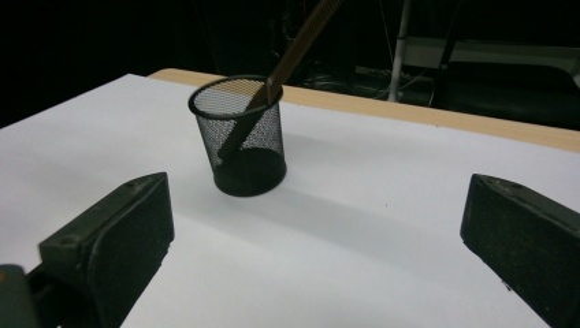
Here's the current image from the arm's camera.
For the surface at (141,131) versus the cup at (241,137), the deeper object is the surface at (141,131).
Between the surface at (536,208) and the surface at (86,153), the one that comes first in depth is the surface at (536,208).
The segment joining the surface at (141,131) and the surface at (536,208) has a length of 45.7 centimeters.
